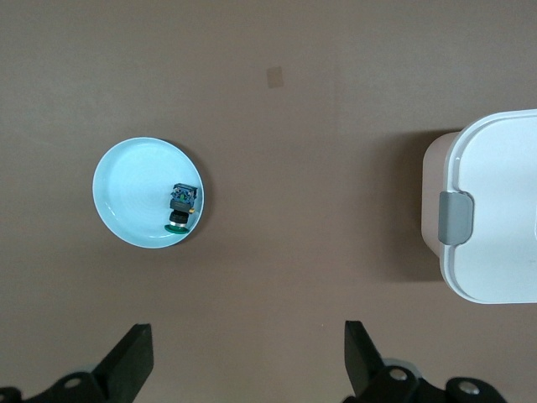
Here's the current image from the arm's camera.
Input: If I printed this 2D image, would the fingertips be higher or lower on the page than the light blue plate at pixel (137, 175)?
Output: lower
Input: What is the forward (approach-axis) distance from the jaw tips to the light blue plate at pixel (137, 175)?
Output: 15.1 inches
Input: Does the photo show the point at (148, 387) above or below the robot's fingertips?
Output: below
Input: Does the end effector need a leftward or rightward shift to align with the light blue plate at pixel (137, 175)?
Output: left
